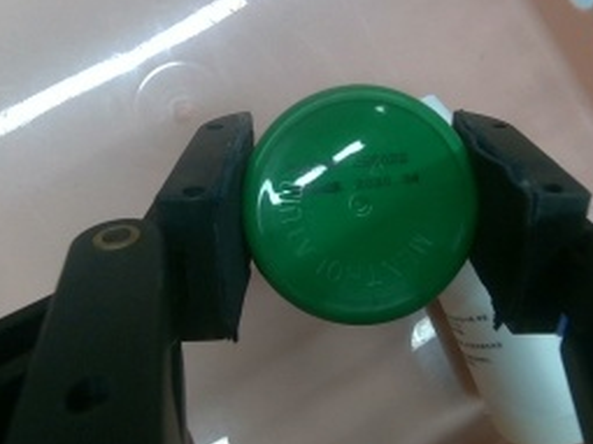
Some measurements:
If this photo were mirrored by mistake, on which side of the bottle at 517,370 would the round green cap at 361,205 appear, left or right?
Right.
Using top-left origin pixel coordinates, which of the bottle at 517,370 or the round green cap at 361,205 has the maximum vertical coordinate?
The bottle.
The bottle at 517,370 would end up on which side, right or left, if the picture were turned through 180°?
Left.
